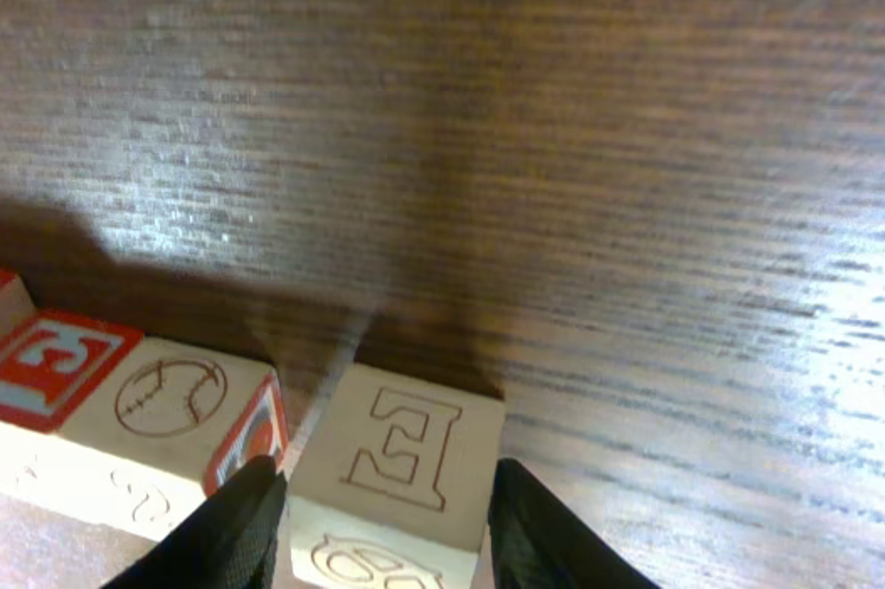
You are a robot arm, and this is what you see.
Q: By how much, and which way, is the red-printed end block at (34, 377) off to the side of the gripper?
A: Left: 69 mm
Q: Report the distance the red-printed end block at (34, 377) lies ahead of the fingertips along the gripper's heading.
A: 18 mm
Q: alignment move for the pale wooden block at (396, 465)?
A: Right: 2 mm; up: 10 mm
